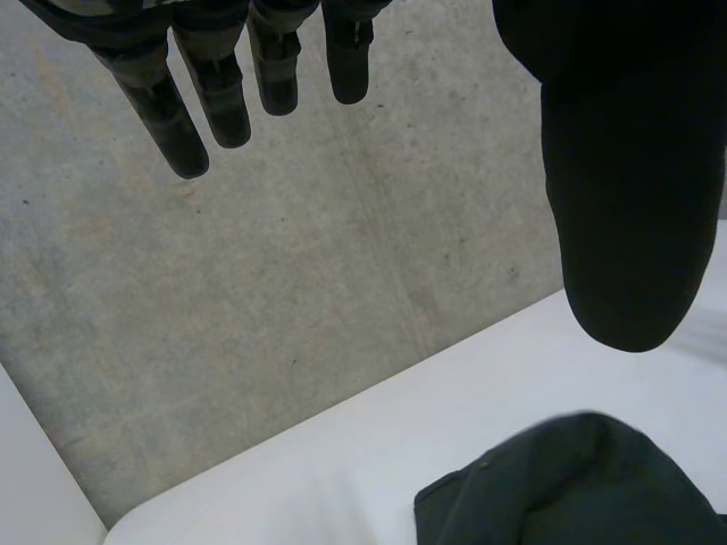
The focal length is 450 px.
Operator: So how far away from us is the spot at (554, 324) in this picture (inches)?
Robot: 29.8 in
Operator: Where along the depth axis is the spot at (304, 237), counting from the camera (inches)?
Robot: 27.7 in
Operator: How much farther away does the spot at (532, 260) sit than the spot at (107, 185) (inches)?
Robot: 8.3 in
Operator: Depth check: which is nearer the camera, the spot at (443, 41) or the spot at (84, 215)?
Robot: The spot at (84, 215)
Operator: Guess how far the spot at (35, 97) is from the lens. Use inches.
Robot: 22.7 in
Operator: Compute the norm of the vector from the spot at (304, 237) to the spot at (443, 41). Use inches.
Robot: 15.4 in
